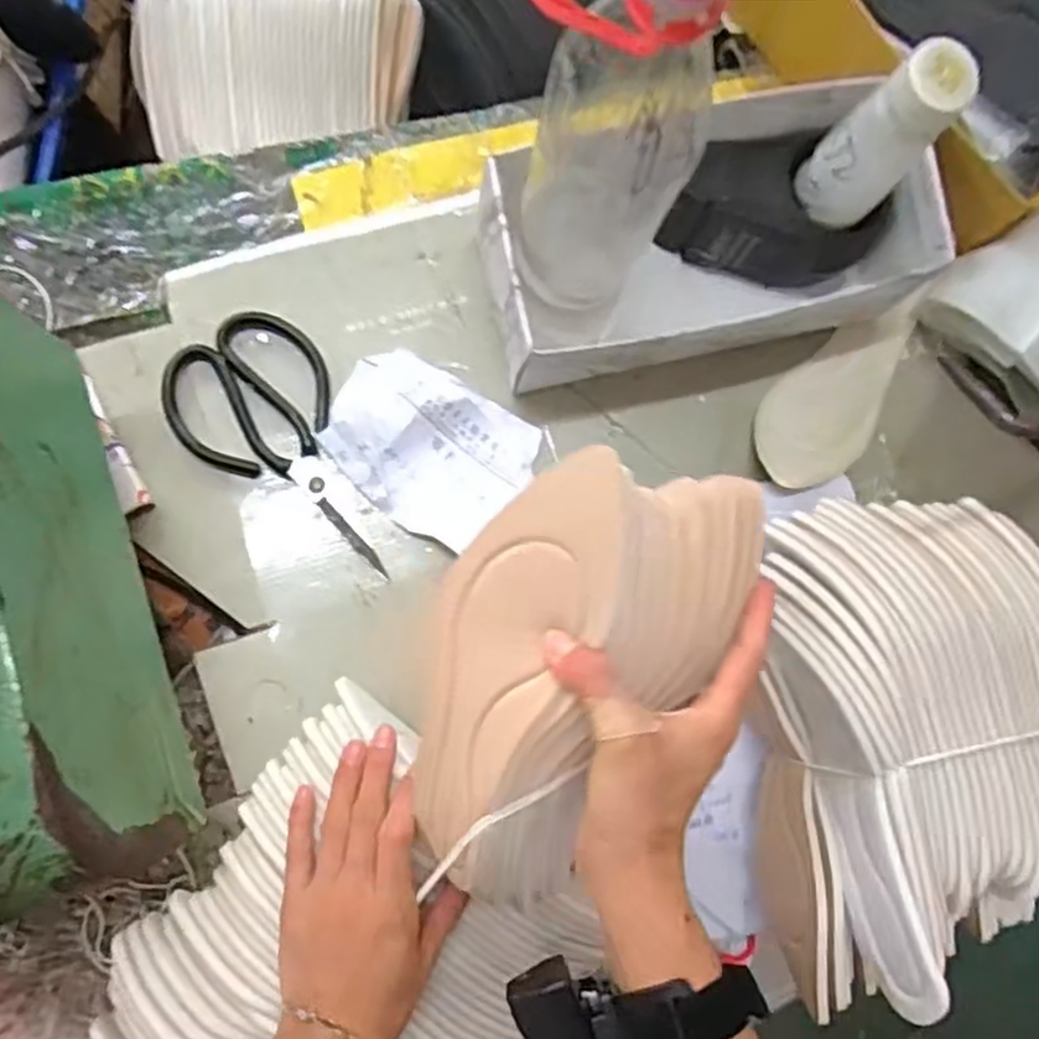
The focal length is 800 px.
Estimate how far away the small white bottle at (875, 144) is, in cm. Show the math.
Endpoints: (965, 46), (810, 219)
Real span ≈ 13.7 cm
Span in the image = √((965 − 810)² + (219 − 46)²) = 232 px
Depth = focal length × real span / span in the image = 800 × 13.7 / 232 = 47.2 cm
